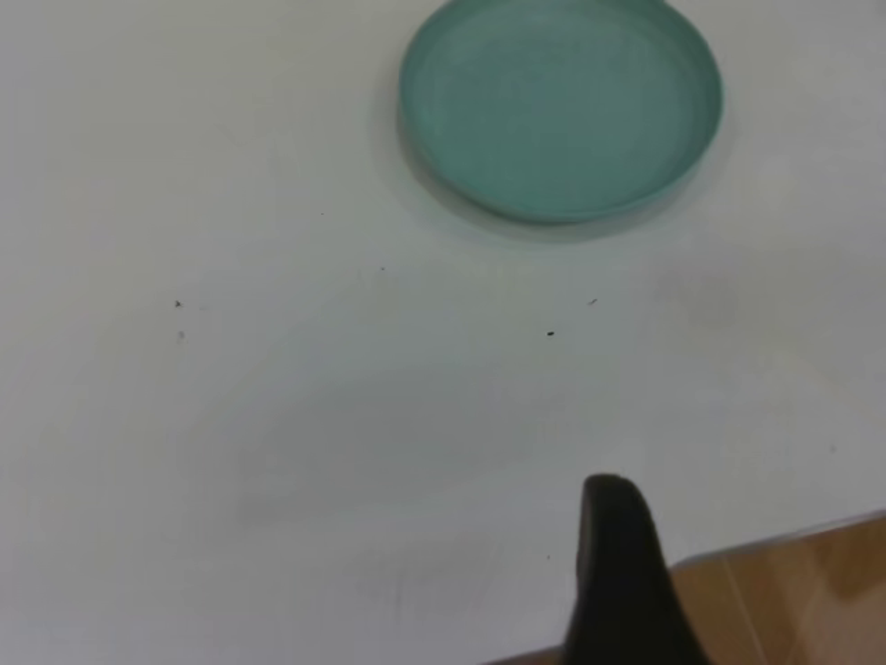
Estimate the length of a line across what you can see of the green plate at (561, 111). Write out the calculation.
Real size ~ 19.5 cm
Edge pixels: (400, 111), (720, 111)
Size in pixels = 720 - 400 = 320 px
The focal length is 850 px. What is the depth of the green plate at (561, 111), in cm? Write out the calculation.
Distance = focal length * real size / size in pixels = 850 * 19.5 / 320 = 51.8 cm
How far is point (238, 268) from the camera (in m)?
0.494
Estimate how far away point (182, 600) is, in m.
0.413
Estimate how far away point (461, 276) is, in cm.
48.7
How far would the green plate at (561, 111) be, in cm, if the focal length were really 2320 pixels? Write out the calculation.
Distance = focal length * real size / size in pixels = 2320 * 19.5 / 320 = 141.4 cm
